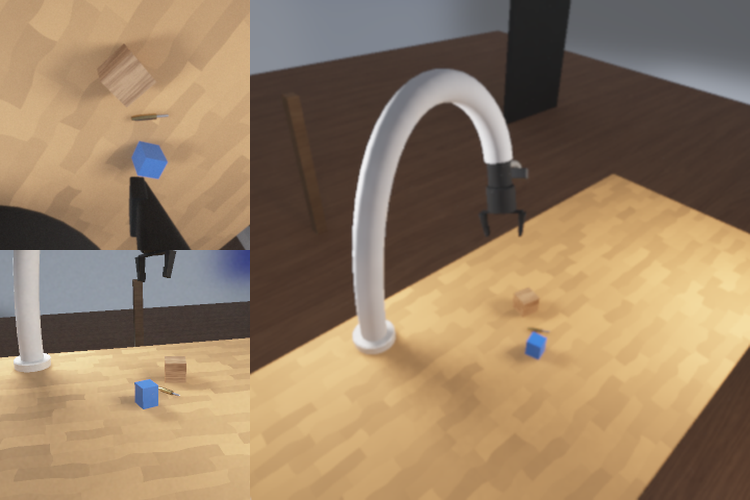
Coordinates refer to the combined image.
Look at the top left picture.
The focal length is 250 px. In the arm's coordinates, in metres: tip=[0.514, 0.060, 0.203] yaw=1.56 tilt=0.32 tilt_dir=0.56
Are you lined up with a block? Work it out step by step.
Block: at (149, 160)
Spot straight below the gripper: (67, 67)
Offset right in the picture ≈ 0.098 m
Offset up in the picture ≈ -0.119 m
Picture right, in the arm's axes = (cos(yaw), sin(yaw)) = (cos(1.56), sin(1.56)) = (0.011, 1.000)
Picture up, in the arm's axes = (-sin(yaw), cos(yaw)) = (-1.000, 0.011)
Move = offset right × picture right + offset up × picture up = 0.098 × (0.011, 1.000) + (-0.119) × (-1.000, 0.011) = (0.120, 0.097) m
Target = tip + move = (0.514, 0.060) + (0.120, 0.097) = (0.634, 0.157) m
Distance to move = √(0.120² + 0.097²) = 0.154 m
Lined up (within 0.02 m)? 0.154 ≥ 0.02, so no
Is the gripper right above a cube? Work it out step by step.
Cube: at (125, 75)
Spot straight below the gripper: (67, 67)
Offset right in the picture ≈ 0.062 m
Offset up in the picture ≈ 0.002 m
Picture right, in the arm's axes = (cos(yaw), sin(yaw)) = (cos(1.56), sin(1.56)) = (0.011, 1.000)
Picture up, in the arm's axes = (-sin(yaw), cos(yaw)) = (-1.000, 0.011)
Move = offset right × picture right + offset up × picture up = 0.062 × (0.011, 1.000) + 0.002 × (-1.000, 0.011) = (-0.001, 0.062) m
Target = tip + move = (0.514, 0.060) + (-0.001, 0.062) = (0.513, 0.122) m
Distance to move = √((-0.001)² + 0.062²) = 0.062 m
Lined up (within 0.02 m)? 0.062 ≥ 0.02, so no
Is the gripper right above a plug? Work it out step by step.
Plug: at (147, 116)
Spot straight below the gripper: (67, 67)
Offset right in the picture ≈ 0.102 m
Offset up in the picture ≈ -0.070 m
Picture right, in the arm's axes = (cos(yaw), sin(yaw)) = (cos(1.56), sin(1.56)) = (0.011, 1.000)
Picture up, in the arm's axes = (-sin(yaw), cos(yaw)) = (-1.000, 0.011)
Move = offset right × picture right + offset up × picture up = 0.102 × (0.011, 1.000) + (-0.070) × (-1.000, 0.011) = (0.071, 0.101) m
Target = tip + move = (0.514, 0.060) + (0.071, 0.101) = (0.585, 0.161) m
Distance to move = √(0.071² + 0.101²) = 0.123 m
Lined up (within 0.02 m)? 0.123 ≥ 0.02, so no
